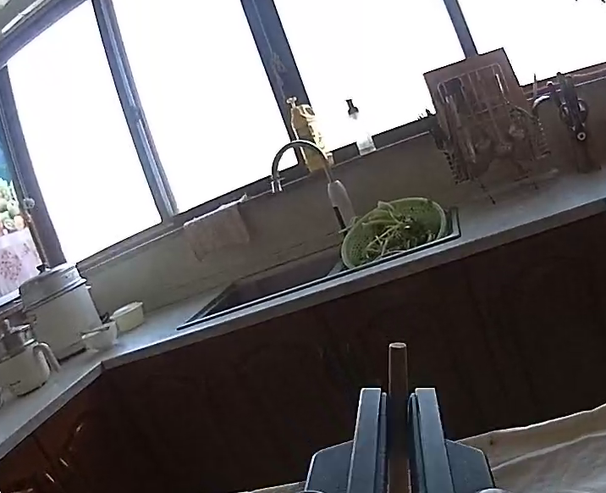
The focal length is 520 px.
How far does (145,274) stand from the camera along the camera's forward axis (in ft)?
6.235

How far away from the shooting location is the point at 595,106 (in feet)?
4.307

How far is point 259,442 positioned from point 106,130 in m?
1.287

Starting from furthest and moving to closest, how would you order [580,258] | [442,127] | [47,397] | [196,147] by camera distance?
[196,147] → [442,127] → [47,397] → [580,258]

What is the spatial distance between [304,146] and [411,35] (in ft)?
1.613

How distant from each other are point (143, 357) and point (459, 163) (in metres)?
1.022

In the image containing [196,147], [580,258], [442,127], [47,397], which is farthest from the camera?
[196,147]

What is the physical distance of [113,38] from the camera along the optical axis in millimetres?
1744

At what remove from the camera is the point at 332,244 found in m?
1.634

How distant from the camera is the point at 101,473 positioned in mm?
1197

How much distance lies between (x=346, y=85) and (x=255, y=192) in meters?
0.466

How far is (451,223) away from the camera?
4.219 feet

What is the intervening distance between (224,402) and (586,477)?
1.090 meters

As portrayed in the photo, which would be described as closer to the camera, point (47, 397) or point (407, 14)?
point (47, 397)

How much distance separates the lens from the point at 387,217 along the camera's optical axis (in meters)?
1.344

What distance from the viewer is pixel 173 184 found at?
1882mm

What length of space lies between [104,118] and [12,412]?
1150mm

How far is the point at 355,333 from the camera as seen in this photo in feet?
3.878

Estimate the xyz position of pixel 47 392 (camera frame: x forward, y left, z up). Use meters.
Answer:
(1.227, 0.689, -0.370)

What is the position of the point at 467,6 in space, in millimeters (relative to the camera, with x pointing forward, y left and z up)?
(1464, -492, 767)

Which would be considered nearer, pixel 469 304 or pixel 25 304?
pixel 469 304

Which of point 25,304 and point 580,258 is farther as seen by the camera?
point 25,304

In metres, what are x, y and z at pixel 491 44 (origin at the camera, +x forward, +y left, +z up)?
(1.489, -0.575, 0.650)
